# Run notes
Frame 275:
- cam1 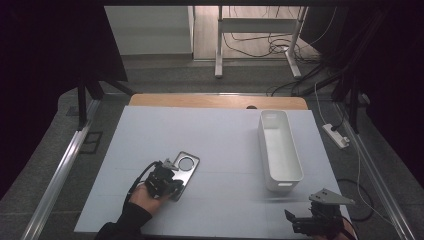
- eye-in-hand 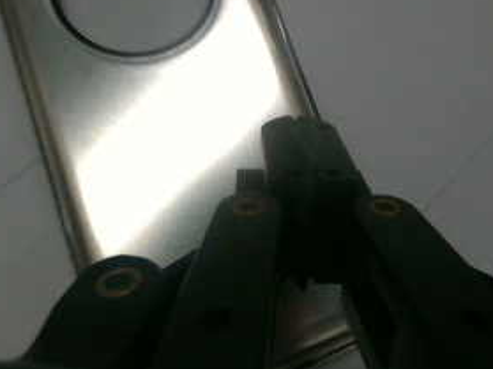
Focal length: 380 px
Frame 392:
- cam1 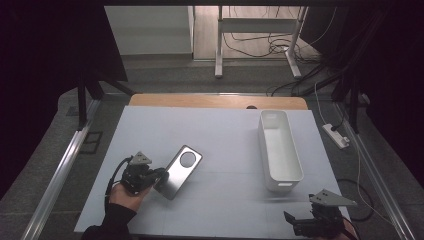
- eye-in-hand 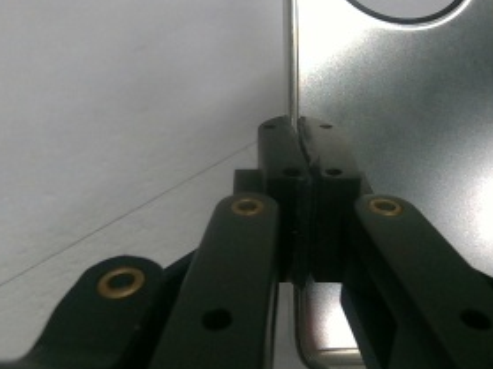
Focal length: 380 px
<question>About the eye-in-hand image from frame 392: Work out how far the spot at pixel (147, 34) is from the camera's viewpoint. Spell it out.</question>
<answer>One hundred ninety-six millimetres</answer>
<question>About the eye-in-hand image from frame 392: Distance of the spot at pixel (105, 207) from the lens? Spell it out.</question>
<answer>One hundred fifty-eight millimetres</answer>
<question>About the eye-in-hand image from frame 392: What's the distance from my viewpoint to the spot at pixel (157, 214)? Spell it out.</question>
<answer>One hundred fifty-nine millimetres</answer>
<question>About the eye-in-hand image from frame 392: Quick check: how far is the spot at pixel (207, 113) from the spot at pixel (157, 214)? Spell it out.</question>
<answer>Fifty-three millimetres</answer>
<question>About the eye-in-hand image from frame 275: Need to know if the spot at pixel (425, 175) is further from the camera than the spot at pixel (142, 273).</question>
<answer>Yes</answer>
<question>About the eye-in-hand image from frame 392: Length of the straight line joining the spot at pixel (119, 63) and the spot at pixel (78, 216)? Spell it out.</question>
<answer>Seventy-eight millimetres</answer>
